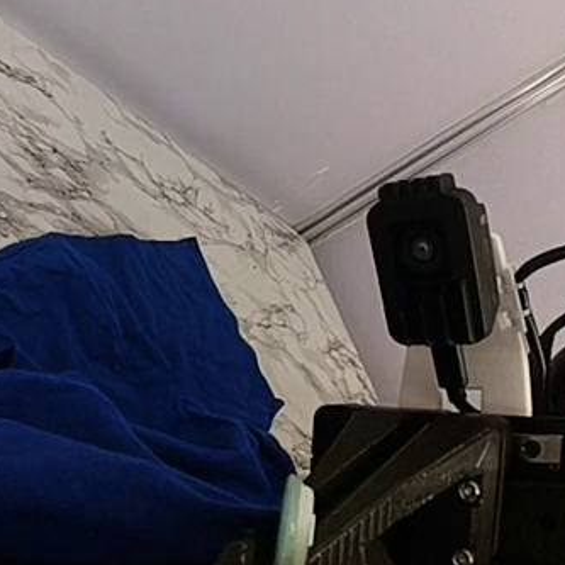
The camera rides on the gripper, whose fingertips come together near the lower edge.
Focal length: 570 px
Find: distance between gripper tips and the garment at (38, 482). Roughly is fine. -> 0.07 m
